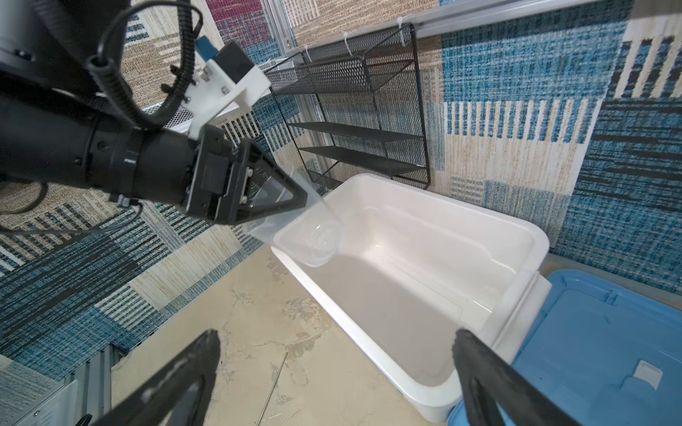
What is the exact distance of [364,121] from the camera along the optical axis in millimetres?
627

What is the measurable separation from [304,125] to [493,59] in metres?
0.393

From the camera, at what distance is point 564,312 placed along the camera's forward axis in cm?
35.7

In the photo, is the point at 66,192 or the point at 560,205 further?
the point at 66,192

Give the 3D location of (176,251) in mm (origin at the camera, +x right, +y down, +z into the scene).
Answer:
(-419, 101, 627)

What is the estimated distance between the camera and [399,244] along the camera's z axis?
489 millimetres

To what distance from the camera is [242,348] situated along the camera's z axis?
471 millimetres

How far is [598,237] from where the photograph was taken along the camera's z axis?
39.5 cm

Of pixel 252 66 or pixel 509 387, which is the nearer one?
pixel 509 387

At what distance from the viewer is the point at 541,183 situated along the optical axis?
0.415m

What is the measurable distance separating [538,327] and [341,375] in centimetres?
30.4

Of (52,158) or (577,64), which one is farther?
(577,64)

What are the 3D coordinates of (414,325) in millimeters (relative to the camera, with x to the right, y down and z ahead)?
(131, 183, 407)

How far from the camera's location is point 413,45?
39.1 centimetres

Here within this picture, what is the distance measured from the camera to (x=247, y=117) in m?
0.661

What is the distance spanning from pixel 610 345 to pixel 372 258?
0.362 meters

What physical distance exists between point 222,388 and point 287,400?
0.432ft

